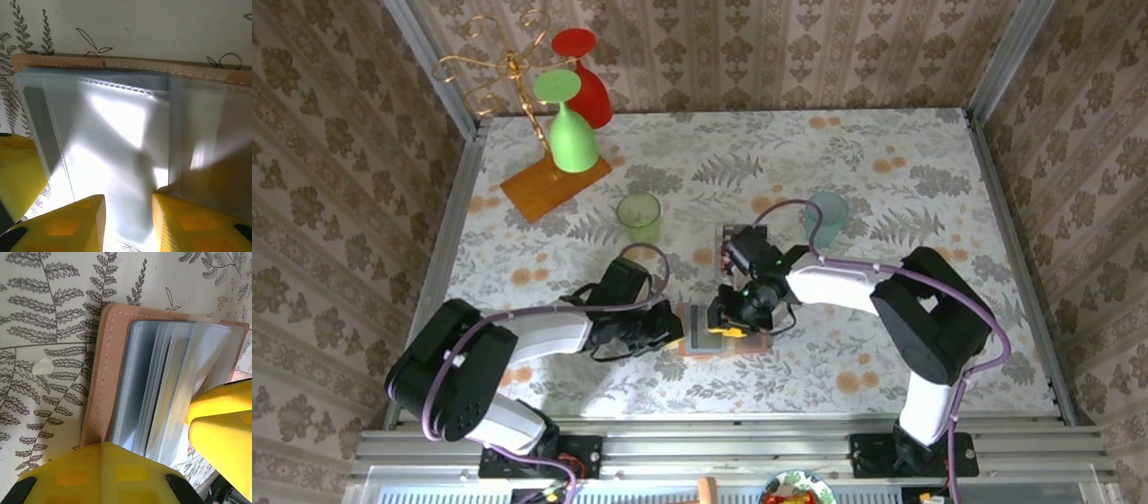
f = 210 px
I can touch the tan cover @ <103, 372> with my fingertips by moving 0.0 centimeters to the right, 4.1 centimeters up and 0.2 centimeters back.
